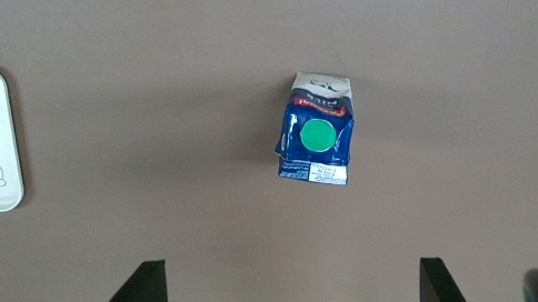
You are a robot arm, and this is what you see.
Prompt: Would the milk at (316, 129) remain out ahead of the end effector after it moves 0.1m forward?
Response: yes

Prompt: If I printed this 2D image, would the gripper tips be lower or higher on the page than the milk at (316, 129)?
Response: lower

